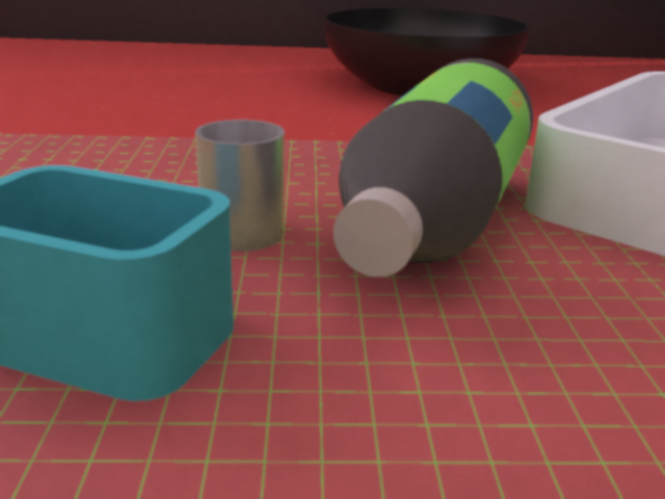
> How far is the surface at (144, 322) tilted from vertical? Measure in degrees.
0
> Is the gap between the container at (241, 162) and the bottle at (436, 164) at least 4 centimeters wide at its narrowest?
No.
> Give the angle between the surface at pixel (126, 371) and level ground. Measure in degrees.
90
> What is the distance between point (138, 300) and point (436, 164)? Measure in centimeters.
13
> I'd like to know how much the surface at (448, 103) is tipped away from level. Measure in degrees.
12
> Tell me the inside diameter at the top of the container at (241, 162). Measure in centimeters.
4
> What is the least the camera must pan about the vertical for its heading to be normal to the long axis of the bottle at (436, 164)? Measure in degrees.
69
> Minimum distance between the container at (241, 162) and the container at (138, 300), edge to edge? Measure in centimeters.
5
